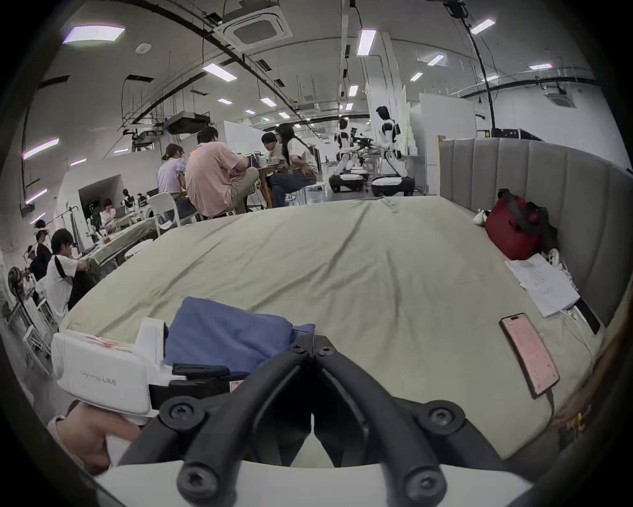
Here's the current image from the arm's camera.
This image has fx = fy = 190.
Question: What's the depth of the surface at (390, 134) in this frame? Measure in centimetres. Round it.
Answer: Depth: 227 centimetres.

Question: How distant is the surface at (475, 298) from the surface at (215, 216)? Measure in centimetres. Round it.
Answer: Around 172 centimetres.

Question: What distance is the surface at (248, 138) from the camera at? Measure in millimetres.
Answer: Its depth is about 6176 millimetres.

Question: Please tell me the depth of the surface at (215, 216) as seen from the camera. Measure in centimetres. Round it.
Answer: Approximately 145 centimetres.

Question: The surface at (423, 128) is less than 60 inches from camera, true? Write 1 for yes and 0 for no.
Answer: 0

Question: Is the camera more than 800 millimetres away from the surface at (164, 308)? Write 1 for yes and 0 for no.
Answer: 0

